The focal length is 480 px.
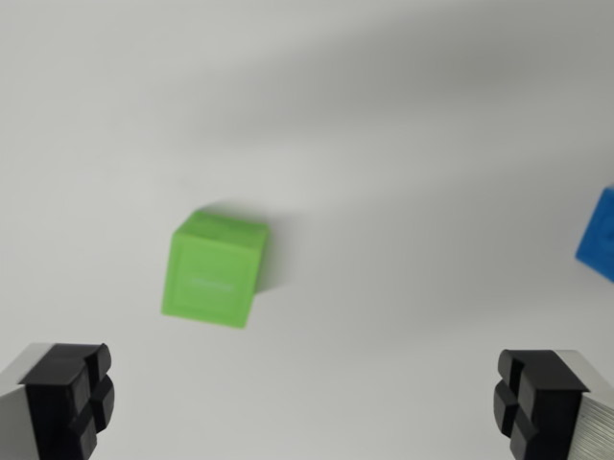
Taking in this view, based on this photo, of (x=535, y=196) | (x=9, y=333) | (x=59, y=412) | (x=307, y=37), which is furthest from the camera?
(x=9, y=333)

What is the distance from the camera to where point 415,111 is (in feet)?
1.049

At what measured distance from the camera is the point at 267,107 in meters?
0.319

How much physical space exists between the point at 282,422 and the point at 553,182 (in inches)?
10.57

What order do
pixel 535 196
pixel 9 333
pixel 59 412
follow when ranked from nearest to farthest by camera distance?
1. pixel 59 412
2. pixel 535 196
3. pixel 9 333

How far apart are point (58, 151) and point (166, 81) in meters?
0.089

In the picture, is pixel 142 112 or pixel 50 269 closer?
pixel 142 112

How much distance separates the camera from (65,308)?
361 mm

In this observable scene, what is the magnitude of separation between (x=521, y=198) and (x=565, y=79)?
0.265ft

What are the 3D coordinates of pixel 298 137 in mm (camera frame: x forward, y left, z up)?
(325, 10, 63)

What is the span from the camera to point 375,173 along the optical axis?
331 mm

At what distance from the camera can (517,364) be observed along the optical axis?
4.07 inches

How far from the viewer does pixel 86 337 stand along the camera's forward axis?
367mm

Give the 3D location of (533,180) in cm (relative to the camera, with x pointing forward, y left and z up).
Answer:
(33.3, -15.0, 3.5)

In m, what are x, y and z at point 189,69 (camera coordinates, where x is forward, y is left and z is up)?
(0.312, 0.080, 0.104)

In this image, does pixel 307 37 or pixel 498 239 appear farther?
pixel 498 239

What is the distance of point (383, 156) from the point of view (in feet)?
1.076

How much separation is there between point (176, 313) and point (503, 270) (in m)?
0.227

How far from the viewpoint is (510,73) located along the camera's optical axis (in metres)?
0.313

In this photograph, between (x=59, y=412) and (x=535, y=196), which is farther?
(x=535, y=196)

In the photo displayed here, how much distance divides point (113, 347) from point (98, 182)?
12.6cm

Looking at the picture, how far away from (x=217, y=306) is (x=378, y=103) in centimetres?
16.5

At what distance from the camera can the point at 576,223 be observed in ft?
1.119
